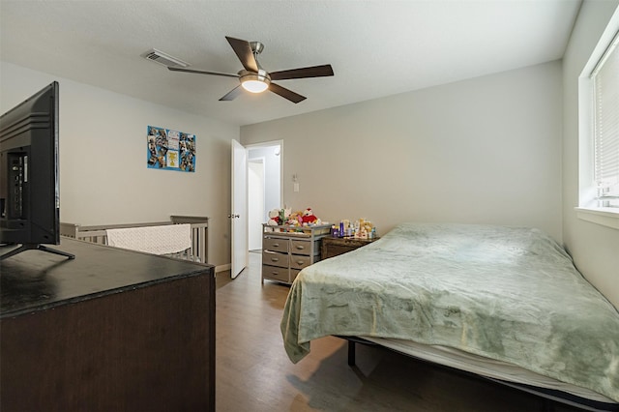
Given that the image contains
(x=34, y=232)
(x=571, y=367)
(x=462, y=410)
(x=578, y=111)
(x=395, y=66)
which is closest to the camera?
(x=34, y=232)

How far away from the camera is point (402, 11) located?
205 cm

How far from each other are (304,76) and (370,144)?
1.69 metres

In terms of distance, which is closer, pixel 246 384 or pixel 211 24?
pixel 246 384

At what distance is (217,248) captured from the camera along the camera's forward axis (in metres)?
4.74

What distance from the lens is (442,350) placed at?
148cm

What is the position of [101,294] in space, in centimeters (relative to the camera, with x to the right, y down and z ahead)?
(-49, 21, 69)

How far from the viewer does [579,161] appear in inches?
83.6

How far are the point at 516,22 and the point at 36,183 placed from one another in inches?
117

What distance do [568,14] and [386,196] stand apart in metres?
2.25

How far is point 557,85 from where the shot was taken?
2785mm

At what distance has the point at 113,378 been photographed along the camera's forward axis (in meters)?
0.70

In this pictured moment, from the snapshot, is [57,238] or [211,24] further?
[211,24]

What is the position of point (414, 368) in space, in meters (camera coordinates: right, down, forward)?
(0.71, 1.10, 2.01)

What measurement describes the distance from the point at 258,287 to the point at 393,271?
2.39 meters

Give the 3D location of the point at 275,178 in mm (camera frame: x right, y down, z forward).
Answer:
(-779, -626, 6727)

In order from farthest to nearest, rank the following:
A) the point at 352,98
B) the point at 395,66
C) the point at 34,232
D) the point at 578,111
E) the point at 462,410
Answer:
the point at 352,98, the point at 395,66, the point at 578,111, the point at 462,410, the point at 34,232

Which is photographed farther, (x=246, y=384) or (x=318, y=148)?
(x=318, y=148)

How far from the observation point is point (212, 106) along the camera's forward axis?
416cm

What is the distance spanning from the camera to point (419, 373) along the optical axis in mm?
1951

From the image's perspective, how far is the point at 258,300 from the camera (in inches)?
133

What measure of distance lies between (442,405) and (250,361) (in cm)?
124

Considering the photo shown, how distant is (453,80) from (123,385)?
3.71 m
